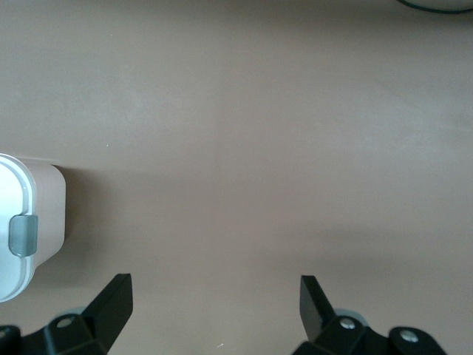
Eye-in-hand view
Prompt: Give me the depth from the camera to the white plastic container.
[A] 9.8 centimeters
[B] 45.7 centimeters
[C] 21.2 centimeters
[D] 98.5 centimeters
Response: [B] 45.7 centimeters

